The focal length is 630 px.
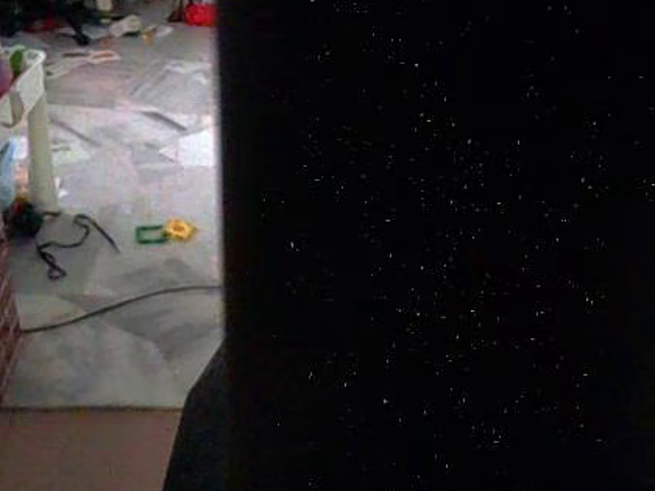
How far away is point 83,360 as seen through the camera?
1.158 metres

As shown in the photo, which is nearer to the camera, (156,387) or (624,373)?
(624,373)

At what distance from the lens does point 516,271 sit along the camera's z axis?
0.065 m

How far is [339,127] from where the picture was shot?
0.061 meters

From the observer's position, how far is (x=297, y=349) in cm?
7.1

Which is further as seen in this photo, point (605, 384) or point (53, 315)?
point (53, 315)

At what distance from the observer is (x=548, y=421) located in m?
0.073

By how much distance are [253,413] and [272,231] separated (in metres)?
0.025

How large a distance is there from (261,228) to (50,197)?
5.099ft

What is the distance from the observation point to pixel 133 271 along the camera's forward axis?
4.537ft

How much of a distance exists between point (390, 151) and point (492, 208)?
11 mm

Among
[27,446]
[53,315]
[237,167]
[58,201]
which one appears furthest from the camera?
[58,201]

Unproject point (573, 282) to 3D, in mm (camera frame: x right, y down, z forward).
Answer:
(25, 4, 65)

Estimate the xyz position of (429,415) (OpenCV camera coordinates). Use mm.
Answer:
(11, 19, 72)

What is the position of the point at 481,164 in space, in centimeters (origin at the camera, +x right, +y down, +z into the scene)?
(1.5, -0.8, 6.1)

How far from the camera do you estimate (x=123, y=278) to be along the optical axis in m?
1.364

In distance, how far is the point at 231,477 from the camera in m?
0.086

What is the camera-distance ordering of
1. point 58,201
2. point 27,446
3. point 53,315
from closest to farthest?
point 27,446
point 53,315
point 58,201

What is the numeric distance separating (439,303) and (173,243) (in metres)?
1.473

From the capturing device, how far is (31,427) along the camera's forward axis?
1030 millimetres
